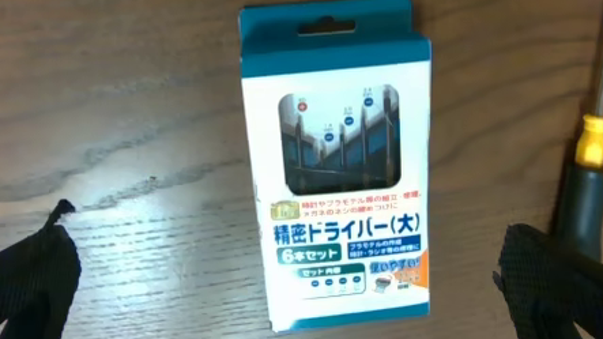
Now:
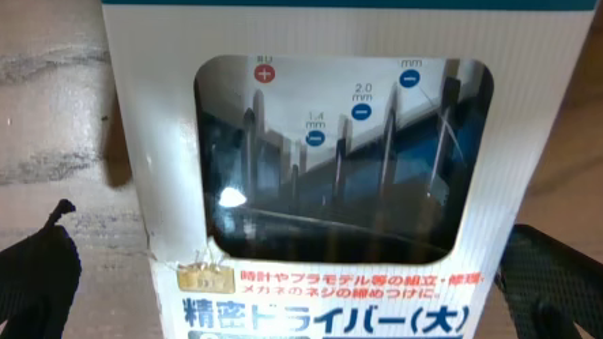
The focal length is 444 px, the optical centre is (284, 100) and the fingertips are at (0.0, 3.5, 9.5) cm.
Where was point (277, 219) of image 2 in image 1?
[316, 175]
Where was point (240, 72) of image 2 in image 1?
[291, 107]
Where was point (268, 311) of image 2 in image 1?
[317, 227]
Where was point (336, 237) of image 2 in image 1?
[345, 183]
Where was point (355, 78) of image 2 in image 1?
[343, 104]
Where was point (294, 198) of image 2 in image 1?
[322, 167]
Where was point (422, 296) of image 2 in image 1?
[392, 207]
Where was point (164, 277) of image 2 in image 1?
[263, 212]
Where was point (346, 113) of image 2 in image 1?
[342, 122]
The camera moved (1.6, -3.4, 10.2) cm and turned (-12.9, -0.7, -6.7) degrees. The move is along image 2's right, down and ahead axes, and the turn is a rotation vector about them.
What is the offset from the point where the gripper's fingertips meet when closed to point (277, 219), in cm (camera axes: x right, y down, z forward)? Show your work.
Match in image 1: (316, 175)
Lens distortion: small
With the camera's turn undone = (316, 175) rotated by (12.9, 0.7, 6.7) degrees = (318, 78)
Parallax in y = 78 − 219 = -141 px
Pixels from centre = 78 − 100 = -22 px
Depth = (focal length × move down − pixels from centre × move ahead) / parallax = (444 × (-3.4) − (-22) × 10.2) / (-141) = (-1509.6 − (-224.4)) / (-141) = -1285.2 / (-141) = 9.1 cm
Right of the camera = (x − centre x) × depth / focal length = (277 − 284) × 9.1 / 444 = -0.1 cm
Down from the camera = (y − centre y) × depth / focal length = (219 − 100) × 9.1 / 444 = 2.4 cm
From the fingertips = (right, down, depth) − fingertips = (-0.1, 2.4, 9.1) − (0.0, 3.5, 9.5) = (-0.1, -1.1, -0.4) cm
Would the fingertips close on that exact spot? maybe
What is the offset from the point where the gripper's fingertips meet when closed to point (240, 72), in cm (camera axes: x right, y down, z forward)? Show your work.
Match in image 1: (291, 107)
Lens distortion: small
With the camera's turn undone = (291, 107) rotated by (12.9, 0.7, 6.7) degrees = (302, 7)
Parallax in y = 7 − 72 = -65 px
Pixels from centre = 7 − 100 = -93 px
Depth = (focal length × move down − pixels from centre × move ahead) / parallax = (444 × (-3.4) − (-93) × 10.2) / (-65) = (-1509.6 − (-948.6)) / (-65) = -561 / (-65) = 8.6 cm
Right of the camera = (x − centre x) × depth / focal length = (240 − 284) × 8.6 / 444 = -0.9 cm
Down from the camera = (y − centre y) × depth / focal length = (72 − 100) × 8.6 / 444 = -0.5 cm
From the fingertips = (right, down, depth) − fingertips = (-0.9, -0.5, 8.6) − (0.0, 3.5, 9.5) = (-0.9, -4.0, -0.9) cm
Would the fingertips close on that exact spot? no
